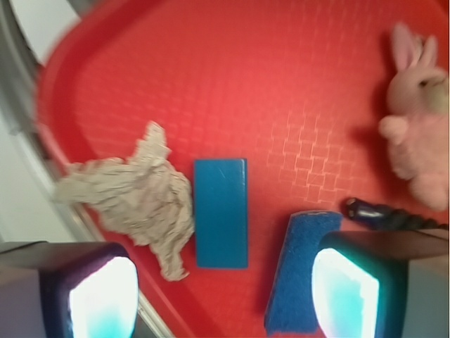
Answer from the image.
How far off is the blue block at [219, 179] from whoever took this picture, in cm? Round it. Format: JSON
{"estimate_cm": 13}
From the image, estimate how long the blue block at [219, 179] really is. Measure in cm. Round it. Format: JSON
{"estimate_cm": 6}
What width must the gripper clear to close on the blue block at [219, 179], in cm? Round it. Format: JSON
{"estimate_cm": 3}
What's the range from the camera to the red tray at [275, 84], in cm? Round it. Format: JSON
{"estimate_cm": 14}
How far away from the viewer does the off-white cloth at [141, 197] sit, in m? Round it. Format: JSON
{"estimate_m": 0.12}
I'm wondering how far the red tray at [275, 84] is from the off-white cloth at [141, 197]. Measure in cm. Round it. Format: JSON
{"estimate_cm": 10}
